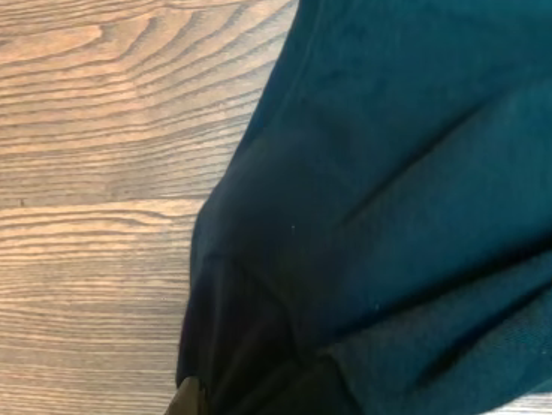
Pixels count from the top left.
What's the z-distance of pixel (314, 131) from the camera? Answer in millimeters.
Approximately 305 mm

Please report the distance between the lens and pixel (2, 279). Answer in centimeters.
Approximately 33.6 cm

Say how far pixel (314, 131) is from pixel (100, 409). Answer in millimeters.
Approximately 245 mm

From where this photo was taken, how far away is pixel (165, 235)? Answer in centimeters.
Approximately 32.5 cm

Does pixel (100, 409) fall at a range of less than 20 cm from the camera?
No

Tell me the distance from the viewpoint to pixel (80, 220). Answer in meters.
Approximately 0.330 m

